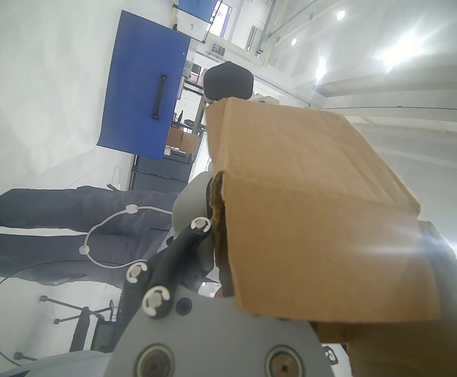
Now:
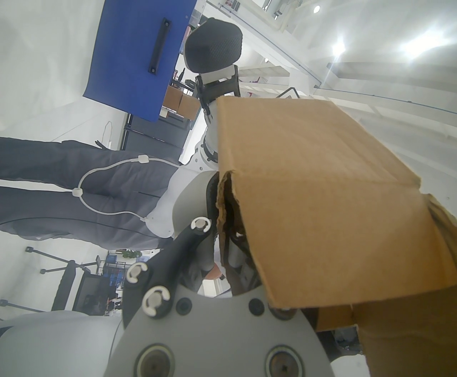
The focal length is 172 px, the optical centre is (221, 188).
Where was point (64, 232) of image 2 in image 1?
[80, 275]
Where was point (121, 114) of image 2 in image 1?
[128, 157]
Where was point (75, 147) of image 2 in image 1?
[89, 192]
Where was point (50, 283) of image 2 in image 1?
[64, 333]
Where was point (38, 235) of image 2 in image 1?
[55, 280]
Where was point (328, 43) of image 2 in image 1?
[311, 68]
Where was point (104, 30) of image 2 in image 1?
[112, 89]
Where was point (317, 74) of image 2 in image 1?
[305, 97]
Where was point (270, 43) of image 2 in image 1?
[256, 77]
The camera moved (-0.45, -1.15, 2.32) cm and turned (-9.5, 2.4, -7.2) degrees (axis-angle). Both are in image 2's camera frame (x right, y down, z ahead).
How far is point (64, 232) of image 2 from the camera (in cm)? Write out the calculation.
Match in image 1: (80, 275)
Lens distortion: too large to triangulate
Depth ≈ 64.7 cm
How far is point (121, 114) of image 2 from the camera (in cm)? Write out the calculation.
Match in image 1: (128, 157)
Lens distortion: small
With the camera's turn undone = (128, 157) rotated by (9.5, -2.4, 7.2) degrees = (120, 112)
Parallax in y = 112 - 114 = -2 px, too small to triangulate
Depth ≈ 347.2 cm
